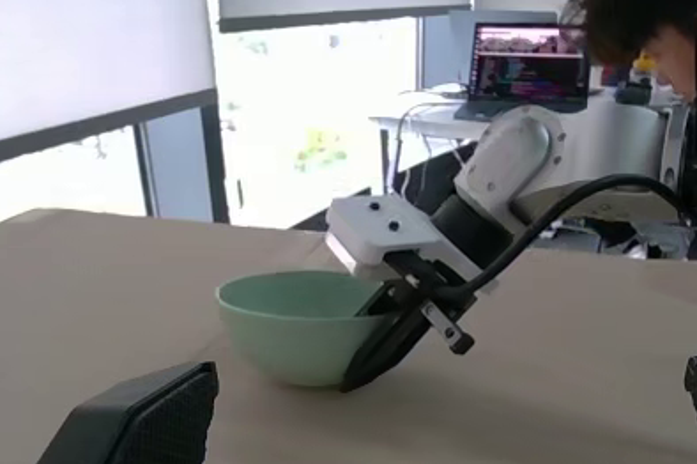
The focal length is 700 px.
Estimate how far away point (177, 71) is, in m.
1.39
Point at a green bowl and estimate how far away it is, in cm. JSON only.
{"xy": [289, 326], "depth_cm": 42.3}
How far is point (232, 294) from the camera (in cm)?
49.9
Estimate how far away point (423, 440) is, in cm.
41.7
